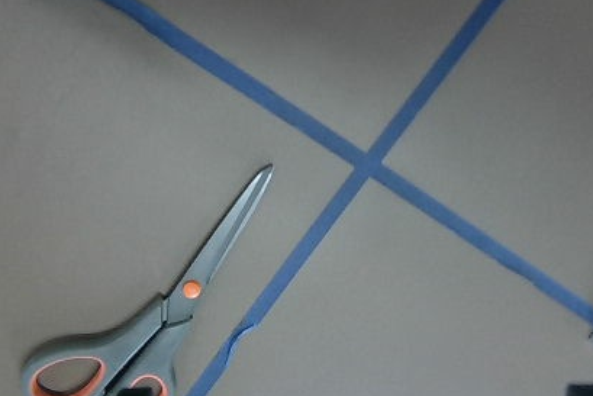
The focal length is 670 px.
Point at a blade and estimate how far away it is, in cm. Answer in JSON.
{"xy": [219, 244], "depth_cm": 36.5}
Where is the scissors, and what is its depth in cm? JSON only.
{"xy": [132, 354], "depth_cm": 36.8}
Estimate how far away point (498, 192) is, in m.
0.38
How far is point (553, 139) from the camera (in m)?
0.38
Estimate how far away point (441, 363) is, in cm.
40.9
